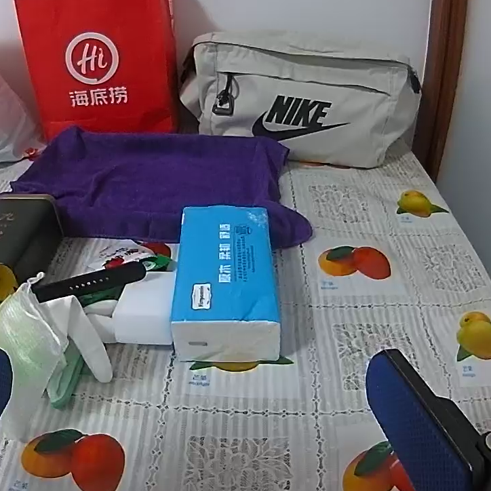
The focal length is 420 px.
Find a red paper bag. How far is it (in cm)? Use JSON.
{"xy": [100, 49], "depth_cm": 58.4}
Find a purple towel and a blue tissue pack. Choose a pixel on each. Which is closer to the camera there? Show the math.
Purple towel: pixel (111, 183), depth ~ 58.3 cm
Blue tissue pack: pixel (224, 315), depth ~ 32.2 cm
Compare the depths: 32.2 < 58.3
Closer: blue tissue pack
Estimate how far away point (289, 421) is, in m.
0.300
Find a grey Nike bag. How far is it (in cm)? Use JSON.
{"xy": [334, 100], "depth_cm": 56.4}
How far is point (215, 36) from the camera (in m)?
0.577
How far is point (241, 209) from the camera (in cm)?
42.7
